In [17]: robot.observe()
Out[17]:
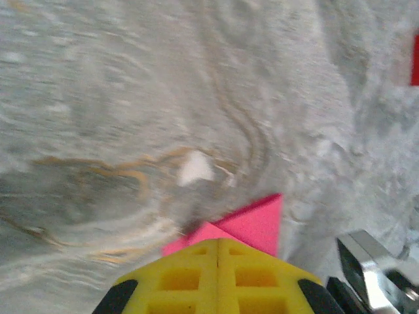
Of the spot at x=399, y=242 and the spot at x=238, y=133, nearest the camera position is the spot at x=238, y=133.
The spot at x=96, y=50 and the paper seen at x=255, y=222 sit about 0.132 meters from each other.
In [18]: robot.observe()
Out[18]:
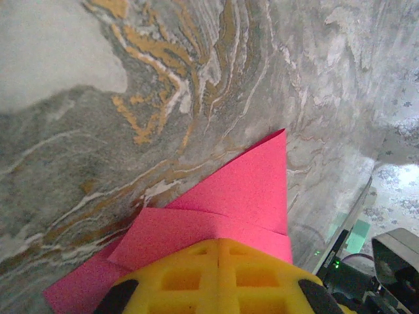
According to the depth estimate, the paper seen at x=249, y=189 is 0.097 meters from the camera.
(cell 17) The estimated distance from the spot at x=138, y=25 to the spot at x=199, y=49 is 0.029 meters.
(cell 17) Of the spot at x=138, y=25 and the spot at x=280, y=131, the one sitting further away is the spot at x=280, y=131.
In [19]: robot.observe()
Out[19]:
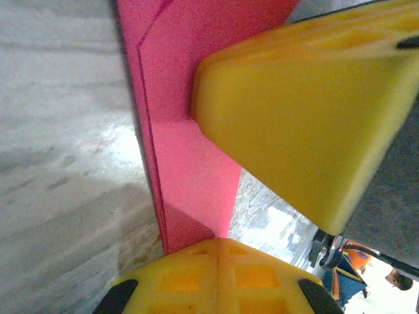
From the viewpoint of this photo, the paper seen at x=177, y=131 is 0.060 meters away.
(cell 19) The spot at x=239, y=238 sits 0.118 meters from the camera.
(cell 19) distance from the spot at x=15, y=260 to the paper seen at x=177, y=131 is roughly 0.038 meters
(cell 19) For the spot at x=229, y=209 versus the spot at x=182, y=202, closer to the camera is the spot at x=182, y=202.
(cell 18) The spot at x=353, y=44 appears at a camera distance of 0.150 meters.
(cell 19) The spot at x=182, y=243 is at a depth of 0.079 meters.
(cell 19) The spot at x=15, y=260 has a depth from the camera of 0.042 meters.
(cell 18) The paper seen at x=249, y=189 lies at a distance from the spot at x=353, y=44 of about 0.118 meters.
